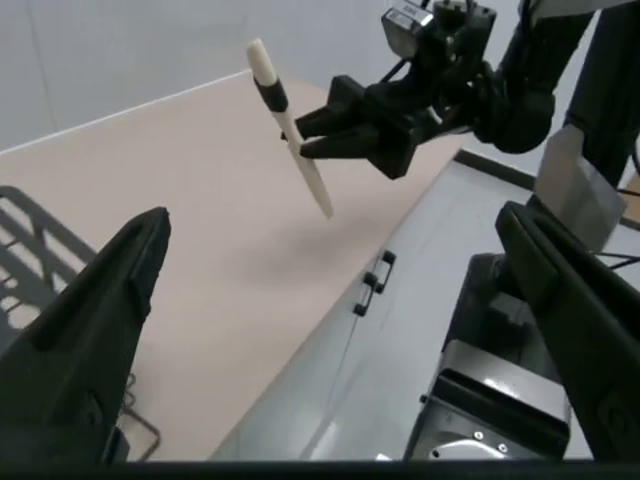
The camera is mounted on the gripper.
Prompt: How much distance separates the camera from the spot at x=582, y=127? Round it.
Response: 44 cm

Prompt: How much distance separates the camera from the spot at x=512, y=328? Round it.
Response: 55 cm

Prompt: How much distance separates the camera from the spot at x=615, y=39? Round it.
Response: 39 cm

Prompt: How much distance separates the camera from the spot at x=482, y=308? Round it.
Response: 58 cm

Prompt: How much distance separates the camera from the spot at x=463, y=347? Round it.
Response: 52 cm

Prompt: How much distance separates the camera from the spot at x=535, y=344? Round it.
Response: 53 cm

